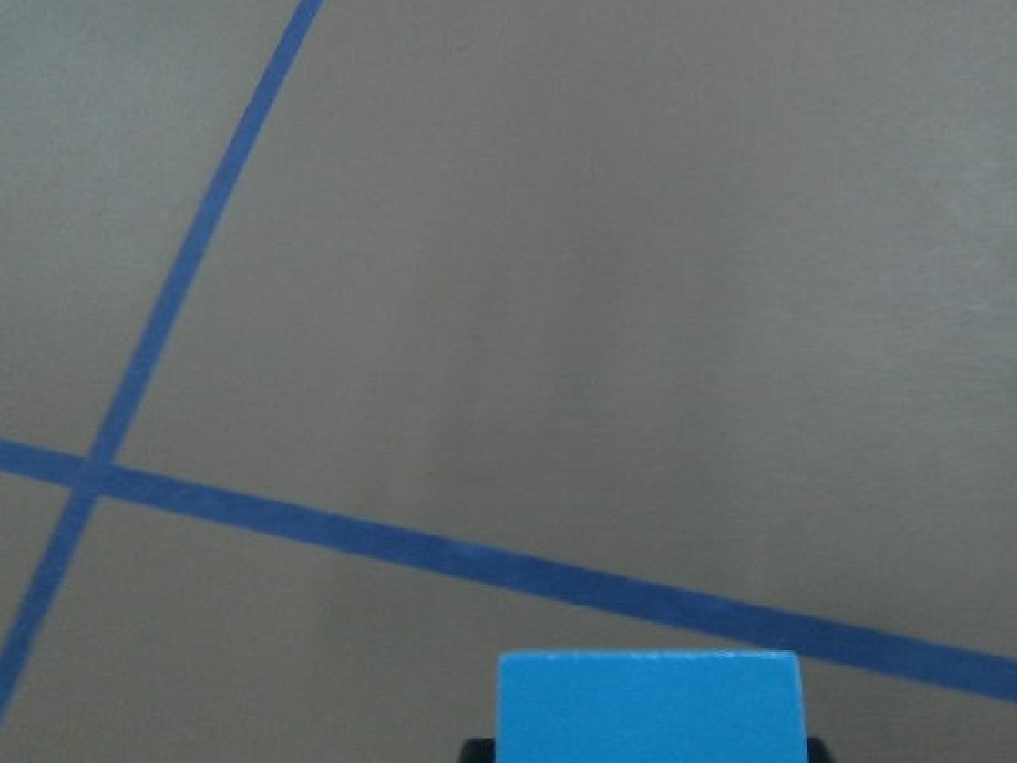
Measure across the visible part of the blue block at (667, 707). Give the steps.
Real span ≈ 5.0 cm
Edges: (498, 707), (801, 707)
Span in the image = 801 − 498 = 303 px
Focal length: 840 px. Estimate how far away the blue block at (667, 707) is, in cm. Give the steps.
Depth = focal length × real span ÷ span in the image = 840 × 5.0 ÷ 303 = 13.9 cm
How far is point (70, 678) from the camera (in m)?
0.240
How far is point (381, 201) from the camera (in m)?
0.300
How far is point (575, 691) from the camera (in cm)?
14.1
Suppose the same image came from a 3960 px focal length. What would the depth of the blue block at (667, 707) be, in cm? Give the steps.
Depth = focal length × real span ÷ span in the image = 3960 × 5.0 ÷ 303 = 65.3 cm
